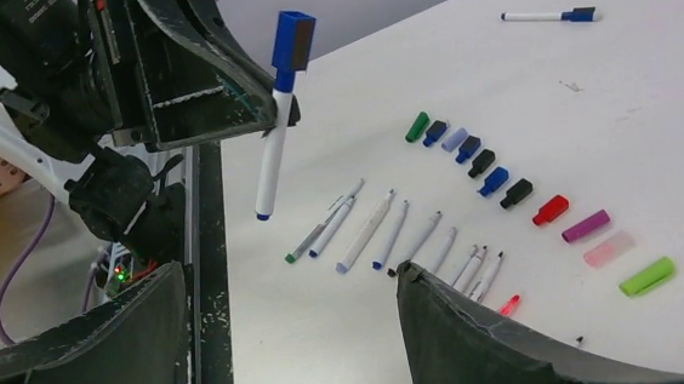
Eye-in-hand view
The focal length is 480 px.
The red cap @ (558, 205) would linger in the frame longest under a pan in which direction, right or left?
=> Right.
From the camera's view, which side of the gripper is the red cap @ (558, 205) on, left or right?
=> Right.
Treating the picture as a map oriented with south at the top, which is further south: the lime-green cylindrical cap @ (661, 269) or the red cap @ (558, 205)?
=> The red cap.
